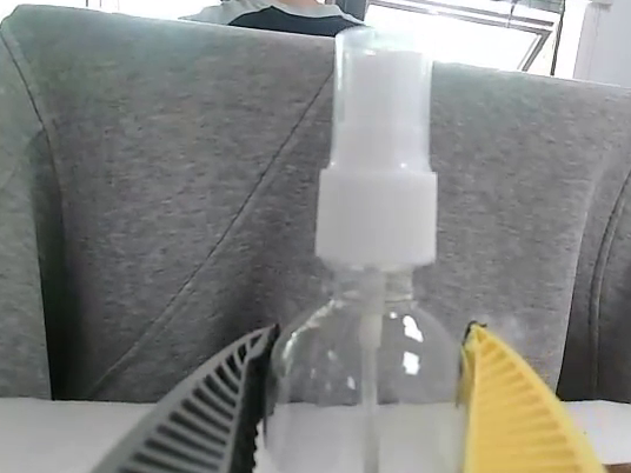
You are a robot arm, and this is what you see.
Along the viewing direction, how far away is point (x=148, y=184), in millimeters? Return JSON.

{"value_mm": 300}

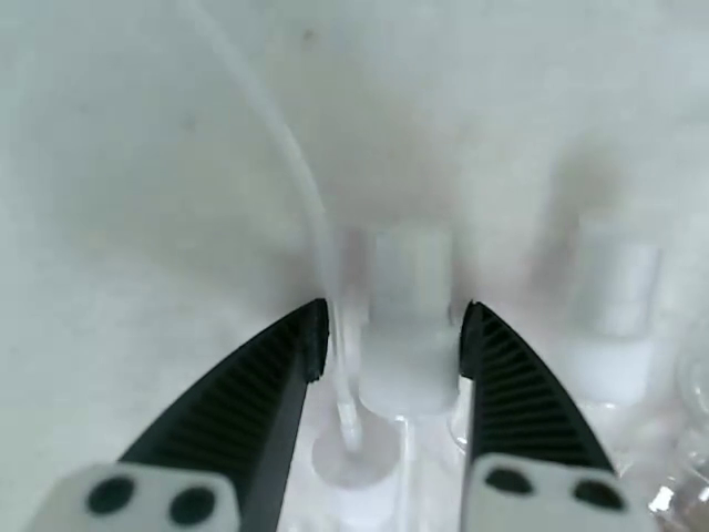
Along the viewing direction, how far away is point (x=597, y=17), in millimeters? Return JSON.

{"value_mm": 105}

